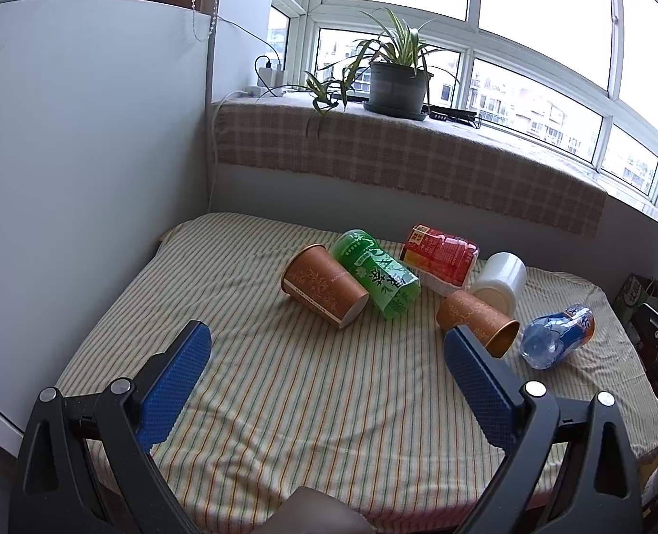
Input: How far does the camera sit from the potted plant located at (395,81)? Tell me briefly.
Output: Estimated at 505 millimetres.
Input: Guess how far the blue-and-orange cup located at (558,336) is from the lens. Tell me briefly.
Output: 256 millimetres.
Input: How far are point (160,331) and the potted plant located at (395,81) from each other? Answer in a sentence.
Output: It's about 598 millimetres.
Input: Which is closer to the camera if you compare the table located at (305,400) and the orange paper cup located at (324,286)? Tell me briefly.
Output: Going with the table.
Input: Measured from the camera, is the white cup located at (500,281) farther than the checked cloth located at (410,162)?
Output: No.
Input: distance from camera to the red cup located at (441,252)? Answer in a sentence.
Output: I'd say 355 millimetres.
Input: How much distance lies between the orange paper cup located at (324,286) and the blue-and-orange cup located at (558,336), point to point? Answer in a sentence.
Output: It's about 279 millimetres.
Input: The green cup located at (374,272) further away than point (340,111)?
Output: No.
